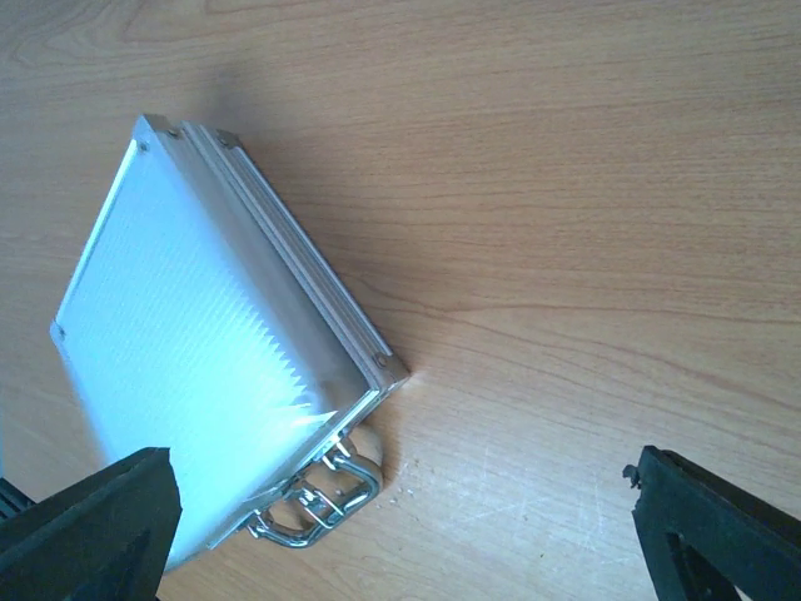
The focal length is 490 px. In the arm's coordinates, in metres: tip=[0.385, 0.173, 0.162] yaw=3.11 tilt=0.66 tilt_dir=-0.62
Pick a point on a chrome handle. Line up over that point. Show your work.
Chrome handle: pixel (329, 513)
Going straight down, the gripper lands at: (590, 347)
Gap right in the image ≈ -0.147 m
Gap up in the image ≈ -0.120 m
Image right, in the arm's axes = (cos(yaw), sin(yaw)) = (cos(3.11), sin(3.11)) = (-1.000, 0.032)
Image up, in the arm's axes = (-sin(yaw), cos(yaw)) = (-0.032, -1.000)
Move = gap right × image right + gap up × image up = -0.147 × (-1.000, 0.032) + (-0.120) × (-0.032, -1.000) = (0.151, 0.115) m
Goal = tip + move = (0.385, 0.173) + (0.151, 0.115) = (0.536, 0.288) m
Distance to move = √(0.151² + 0.115²) = 0.190 m
Lined up before the move (within 0.02 m)? 0.190 ≥ 0.02, so no
